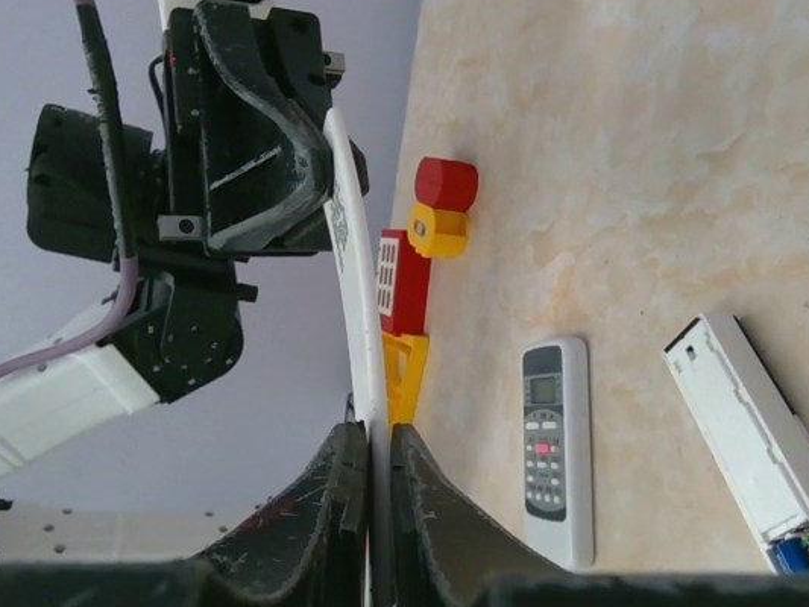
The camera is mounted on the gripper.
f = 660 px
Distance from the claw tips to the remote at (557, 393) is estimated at 0.255 meters.
